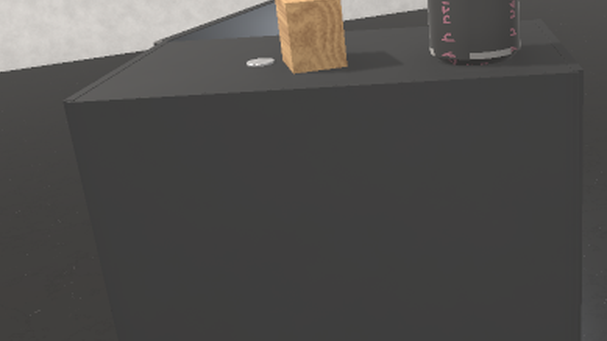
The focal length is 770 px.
**quick q: the block at (311, 30) under 0.85 m from the cam? Answer in JSON.**
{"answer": true}

**Pixel (440, 131) — depth (meters)? Answer in JSON.**
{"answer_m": 0.554}

**What's the camera depth reading for pixel (409, 140) (meters)? Answer in JSON.**
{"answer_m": 0.560}

**Let me know whether pixel (354, 53) is farther from the camera than 0.52 m. Answer in JSON.**
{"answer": true}

**So how far away from us is pixel (278, 165) in this picture (meters)? Answer in JSON.**
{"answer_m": 0.582}

**depth of pixel (403, 335)
Use meters. Answer in JSON.**
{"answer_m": 0.619}

**Range to pixel (431, 181) (meters)? Answer in JSON.**
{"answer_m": 0.568}

